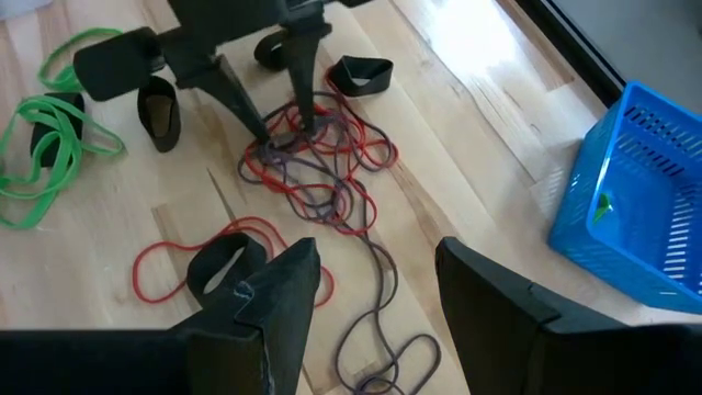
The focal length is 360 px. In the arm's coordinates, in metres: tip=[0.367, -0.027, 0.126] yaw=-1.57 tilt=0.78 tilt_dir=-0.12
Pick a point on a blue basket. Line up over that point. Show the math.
Blue basket: at (627, 225)
Going straight down, the gripper lands at: (339, 306)
Offset right in the picture ~ 0.237 m
Offset up in the picture ~ 0.068 m
Picture right, in the arm's axes = (cos(yaw), sin(yaw)) = (cos(-1.57), sin(-1.57)) = (0.001, -1.000)
Picture up, in the arm's axes = (-sin(yaw), cos(yaw)) = (1.000, 0.001)
Move = offset right * picture right + offset up * picture up = 0.237 * (0.001, -1.000) + 0.068 * (1.000, 0.001) = (0.068, -0.237) m
New position = tip + move = (0.367, -0.027) + (0.068, -0.237) = (0.435, -0.264) m
Distance to move = sqrt(0.068**2 + (-0.237)**2) = 0.247 m
Already lined up (within 0.02 m)? 0.247 >= 0.02, so no
